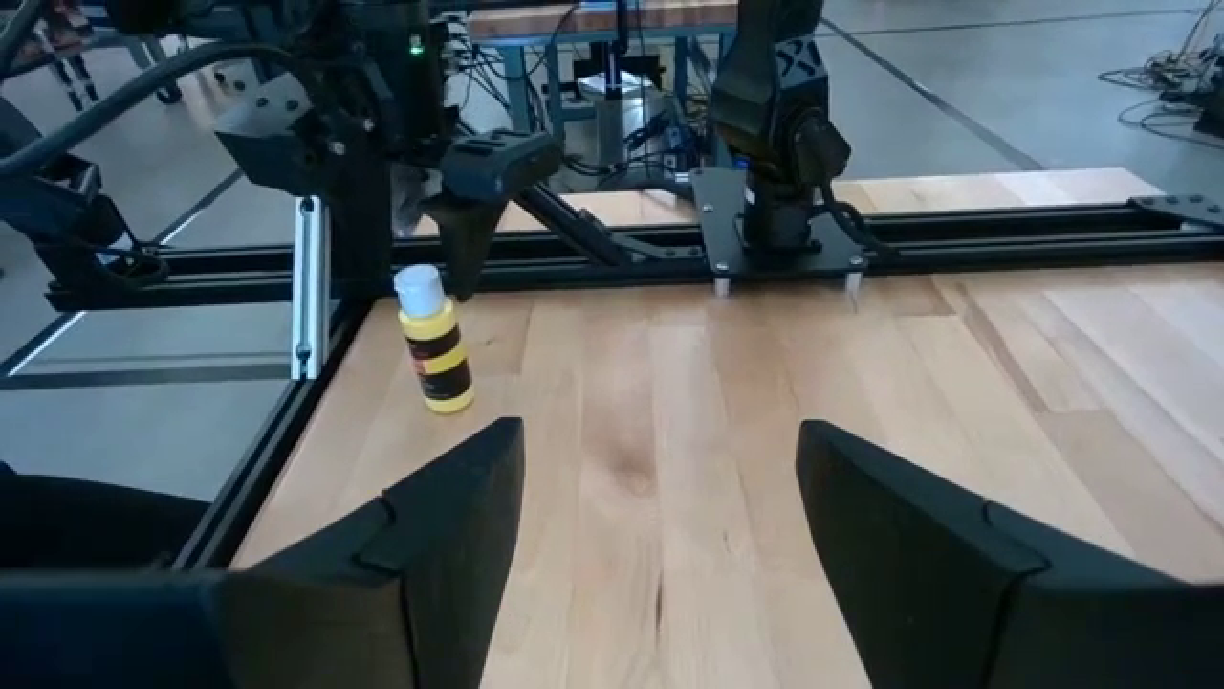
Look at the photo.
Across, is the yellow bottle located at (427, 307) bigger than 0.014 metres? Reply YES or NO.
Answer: YES
